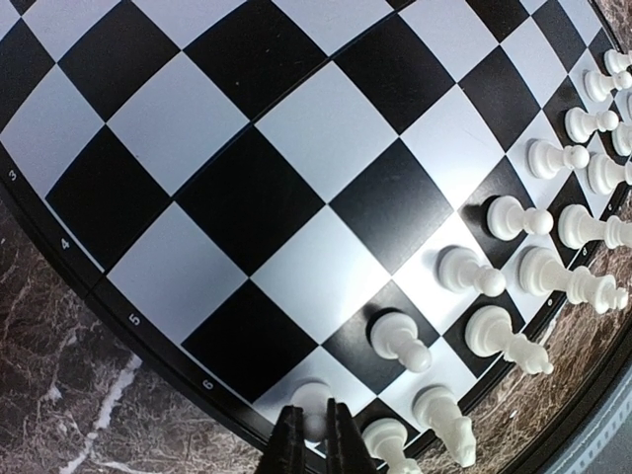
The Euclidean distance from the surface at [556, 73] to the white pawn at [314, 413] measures 6.5 inches.
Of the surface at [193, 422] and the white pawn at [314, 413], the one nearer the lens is the white pawn at [314, 413].
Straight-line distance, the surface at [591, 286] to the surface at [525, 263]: 1.2 inches.
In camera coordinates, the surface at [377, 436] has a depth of 4.2 inches.
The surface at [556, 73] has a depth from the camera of 4.3 inches.
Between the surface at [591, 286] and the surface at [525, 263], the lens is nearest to the surface at [591, 286].
